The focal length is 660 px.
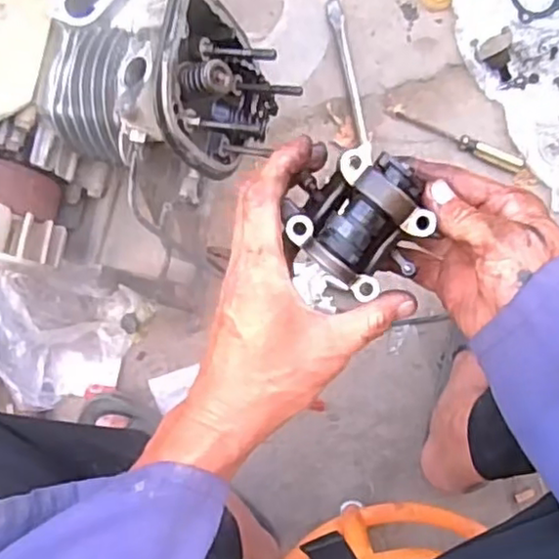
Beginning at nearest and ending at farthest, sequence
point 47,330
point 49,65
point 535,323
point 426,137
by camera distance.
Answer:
point 535,323 < point 49,65 < point 47,330 < point 426,137

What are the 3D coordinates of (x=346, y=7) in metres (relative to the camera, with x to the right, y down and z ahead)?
(0.082, -0.324, 0.807)

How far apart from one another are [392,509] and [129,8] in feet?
1.671

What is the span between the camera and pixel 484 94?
0.805 metres

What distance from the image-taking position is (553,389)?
34.2cm

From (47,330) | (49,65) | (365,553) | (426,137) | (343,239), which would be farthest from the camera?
(426,137)

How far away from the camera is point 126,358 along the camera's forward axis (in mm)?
772

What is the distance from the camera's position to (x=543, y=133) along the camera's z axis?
78.9 centimetres

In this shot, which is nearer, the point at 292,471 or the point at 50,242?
the point at 50,242

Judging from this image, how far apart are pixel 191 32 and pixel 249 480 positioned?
0.500 m

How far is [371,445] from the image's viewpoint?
76.5 cm

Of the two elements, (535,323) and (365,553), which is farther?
(365,553)

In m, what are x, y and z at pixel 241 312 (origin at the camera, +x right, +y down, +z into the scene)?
(-0.020, 0.018, 0.360)

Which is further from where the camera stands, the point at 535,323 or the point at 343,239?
the point at 343,239

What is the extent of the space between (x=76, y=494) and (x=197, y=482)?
70 mm

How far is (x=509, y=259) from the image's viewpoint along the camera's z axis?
13.66 inches

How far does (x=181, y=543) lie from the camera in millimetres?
344

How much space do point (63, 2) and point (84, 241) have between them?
19.4 cm

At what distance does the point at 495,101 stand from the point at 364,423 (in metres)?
0.422

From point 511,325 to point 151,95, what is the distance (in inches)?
9.99

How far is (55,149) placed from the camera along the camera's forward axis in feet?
1.649

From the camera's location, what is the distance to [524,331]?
343 millimetres

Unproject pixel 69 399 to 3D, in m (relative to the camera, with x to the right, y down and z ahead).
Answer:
(-0.234, 0.136, 0.764)
